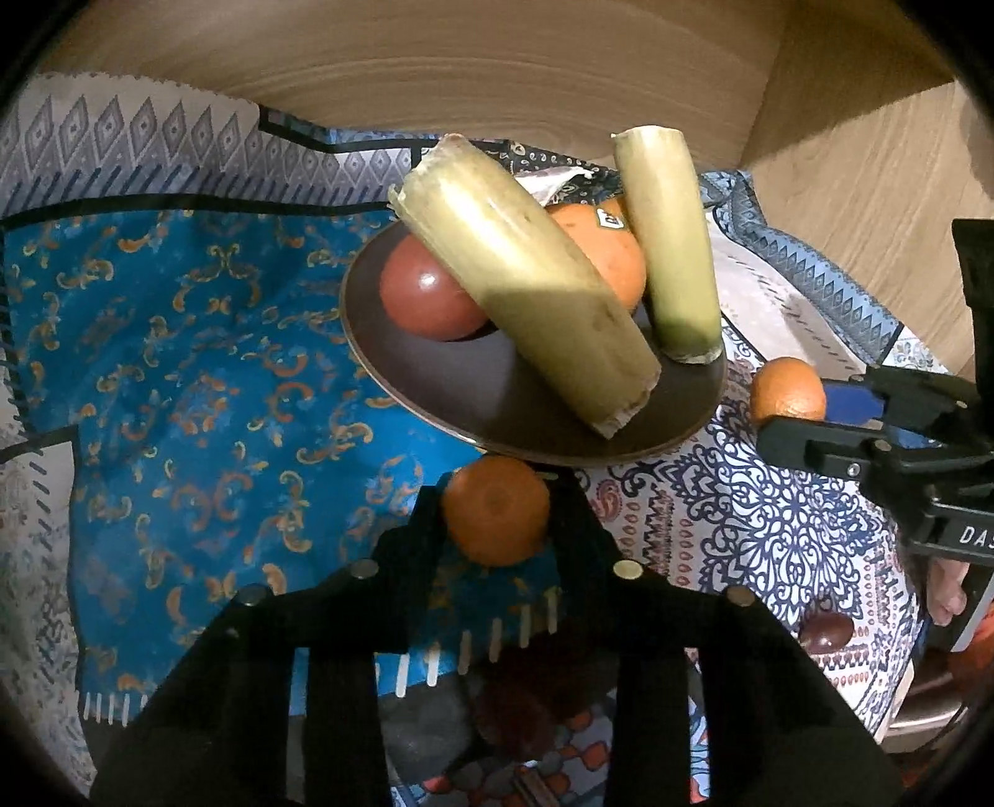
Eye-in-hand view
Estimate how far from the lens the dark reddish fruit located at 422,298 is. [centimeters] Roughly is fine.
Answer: Around 14 centimeters.
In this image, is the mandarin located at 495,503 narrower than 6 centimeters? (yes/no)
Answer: yes
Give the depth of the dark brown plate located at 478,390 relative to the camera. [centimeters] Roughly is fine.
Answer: Depth: 15 centimeters.
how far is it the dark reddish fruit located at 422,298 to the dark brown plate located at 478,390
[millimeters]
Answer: About 42 millimeters.
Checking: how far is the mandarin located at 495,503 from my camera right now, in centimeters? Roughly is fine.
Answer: 10 centimeters or so.
